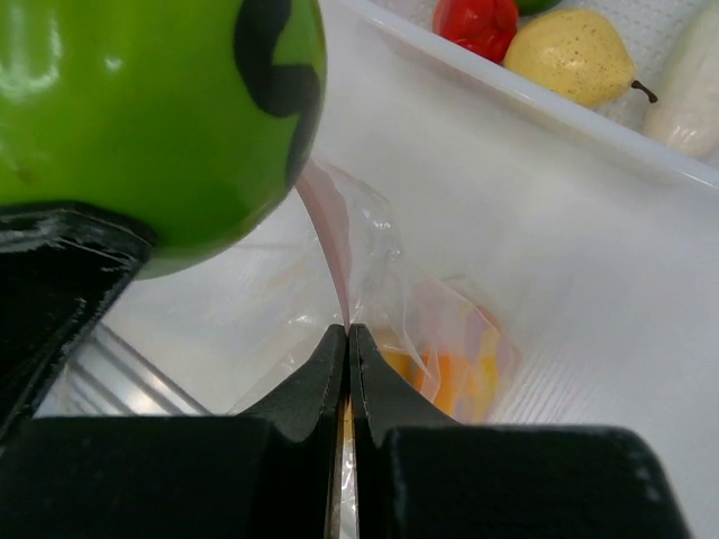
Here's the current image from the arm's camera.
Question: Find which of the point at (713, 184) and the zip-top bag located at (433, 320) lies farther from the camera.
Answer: The zip-top bag located at (433, 320).

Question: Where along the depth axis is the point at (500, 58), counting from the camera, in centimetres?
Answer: About 34.6 cm.

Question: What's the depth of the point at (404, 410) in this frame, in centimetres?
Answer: About 8.1 cm.

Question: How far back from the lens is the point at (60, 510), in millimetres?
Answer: About 30 mm.

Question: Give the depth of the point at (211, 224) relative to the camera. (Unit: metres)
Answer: About 0.084 m.

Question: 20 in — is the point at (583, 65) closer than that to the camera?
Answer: Yes.

